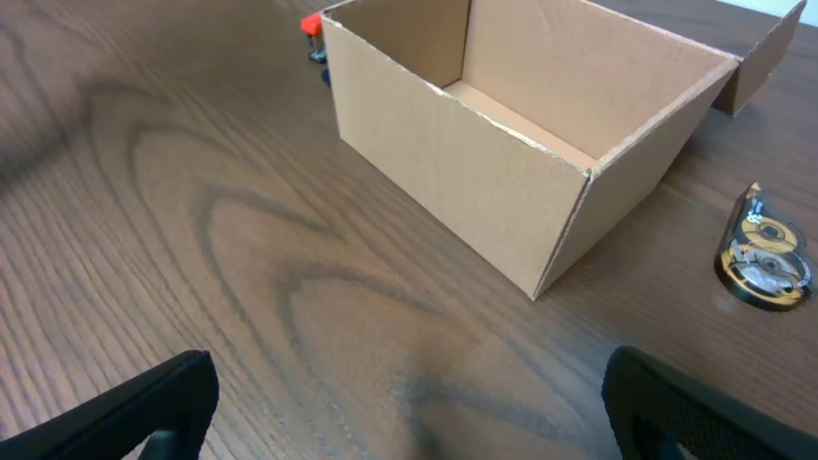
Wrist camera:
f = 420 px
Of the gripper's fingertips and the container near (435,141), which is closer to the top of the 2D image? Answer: the container near (435,141)
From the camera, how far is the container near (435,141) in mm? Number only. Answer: 226
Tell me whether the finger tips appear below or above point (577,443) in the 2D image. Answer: above
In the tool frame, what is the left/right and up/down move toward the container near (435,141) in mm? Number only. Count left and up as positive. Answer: (-15, 20)
